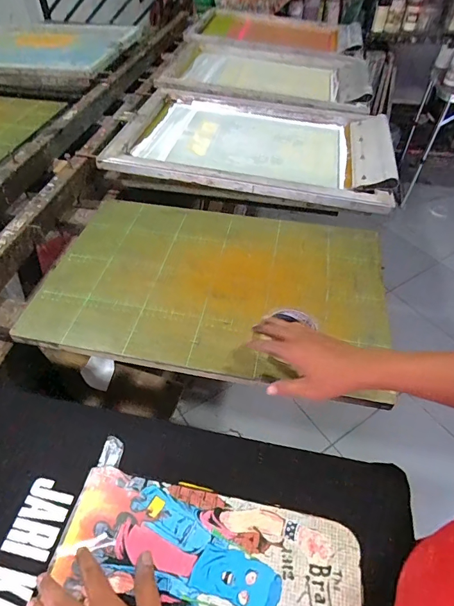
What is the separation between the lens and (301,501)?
0.493m

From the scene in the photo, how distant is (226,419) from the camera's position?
1.500m

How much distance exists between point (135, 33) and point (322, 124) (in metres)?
0.907

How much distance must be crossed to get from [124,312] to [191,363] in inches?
5.98

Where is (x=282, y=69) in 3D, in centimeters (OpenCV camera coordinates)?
(20.0, -84.2, 140.2)

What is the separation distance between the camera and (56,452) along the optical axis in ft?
1.643

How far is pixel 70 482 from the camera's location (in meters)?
0.478

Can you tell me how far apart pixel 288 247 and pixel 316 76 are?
0.841m

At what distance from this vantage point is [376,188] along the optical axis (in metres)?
0.875

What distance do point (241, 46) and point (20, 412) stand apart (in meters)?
1.503

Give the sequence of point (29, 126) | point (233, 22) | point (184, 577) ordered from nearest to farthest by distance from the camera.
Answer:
point (184, 577)
point (29, 126)
point (233, 22)

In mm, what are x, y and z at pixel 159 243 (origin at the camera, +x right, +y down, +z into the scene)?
(-134, -119, 779)

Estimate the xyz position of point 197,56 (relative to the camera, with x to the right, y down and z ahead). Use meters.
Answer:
(-0.107, -0.885, 1.386)

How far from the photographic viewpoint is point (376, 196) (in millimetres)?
870

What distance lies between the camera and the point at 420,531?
4.856 ft

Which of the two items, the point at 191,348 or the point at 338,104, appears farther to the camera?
the point at 338,104

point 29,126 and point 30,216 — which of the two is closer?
point 30,216

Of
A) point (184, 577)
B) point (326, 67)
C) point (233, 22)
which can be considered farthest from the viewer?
point (233, 22)

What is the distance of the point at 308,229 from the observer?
84.0 centimetres

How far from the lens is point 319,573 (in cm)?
42.5

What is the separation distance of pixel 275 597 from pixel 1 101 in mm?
1527

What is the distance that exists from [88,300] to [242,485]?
1.262 feet

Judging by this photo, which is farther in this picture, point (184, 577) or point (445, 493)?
point (445, 493)
